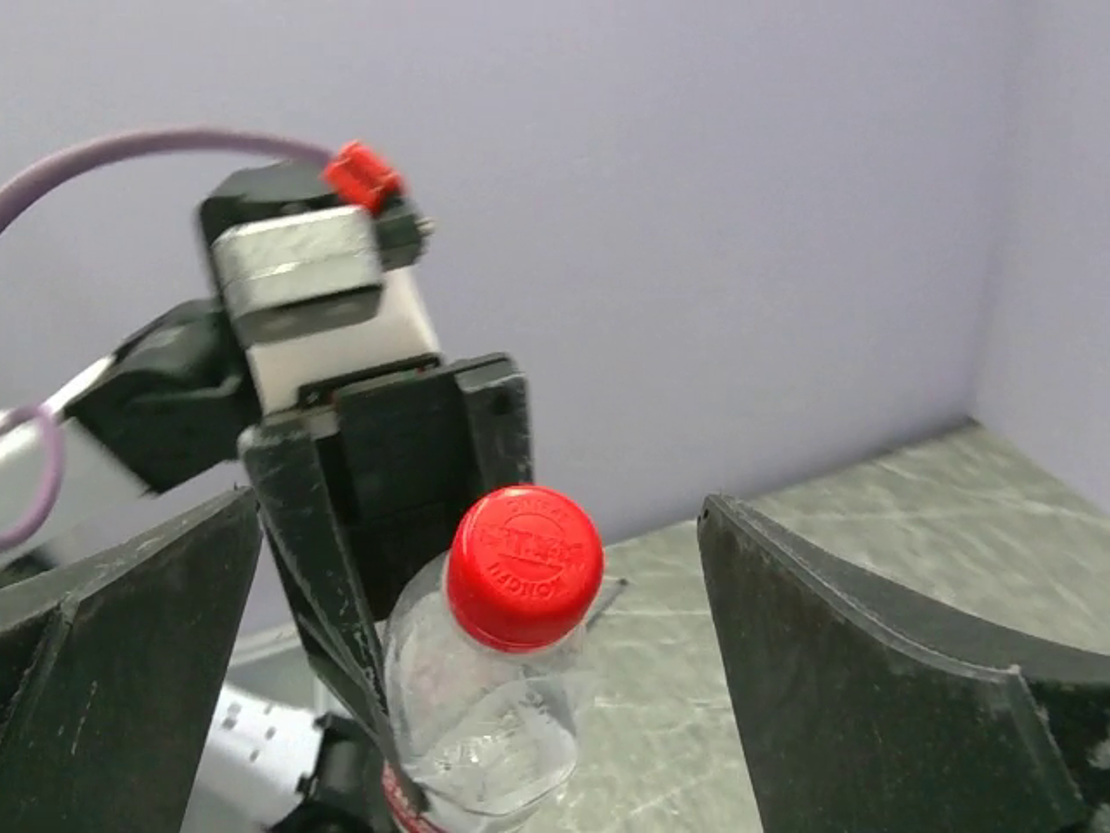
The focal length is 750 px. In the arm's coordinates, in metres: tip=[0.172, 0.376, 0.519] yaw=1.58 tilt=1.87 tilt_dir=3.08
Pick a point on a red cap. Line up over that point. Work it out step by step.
Red cap: pixel (524, 573)
Where the gripper would land: (488, 548)
Gap right in the picture ≈ 0.007 m
Gap up in the picture ≈ -0.005 m
Picture right, in the arm's axes = (cos(yaw), sin(yaw)) = (cos(1.58), sin(1.58)) = (-0.009, 1.000)
Picture up, in the arm's axes = (-sin(yaw), cos(yaw)) = (-1.000, -0.009)
Move = gap right × picture right + gap up × picture up = 0.007 × (-0.009, 1.000) + (-0.005) × (-1.000, -0.009) = (0.005, 0.007) m
Goal = tip + move = (0.172, 0.376) + (0.005, 0.007) = (0.177, 0.383) m
Length of the move = √(0.005² + 0.007²) = 0.009 m
Lined up before the move (within 0.02 m)? 0.009 < 0.02, so yes
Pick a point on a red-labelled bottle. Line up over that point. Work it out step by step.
Red-labelled bottle: pixel (483, 641)
Where the gripper would land: (488, 548)
Gap right in the picture ≈ -0.006 m
Gap up in the picture ≈ -0.007 m
Picture right, in the arm's axes = (cos(yaw), sin(yaw)) = (cos(1.58), sin(1.58)) = (-0.009, 1.000)
Picture up, in the arm's axes = (-sin(yaw), cos(yaw)) = (-1.000, -0.009)
Move = gap right × picture right + gap up × picture up = -0.006 × (-0.009, 1.000) + (-0.007) × (-1.000, -0.009) = (0.007, -0.006) m
Goal = tip + move = (0.172, 0.376) + (0.007, -0.006) = (0.179, 0.370) m
Length of the move = √(0.007² + (-0.006)²) = 0.009 m
Lined up before the move (within 0.02 m)? 0.009 < 0.02, so yes
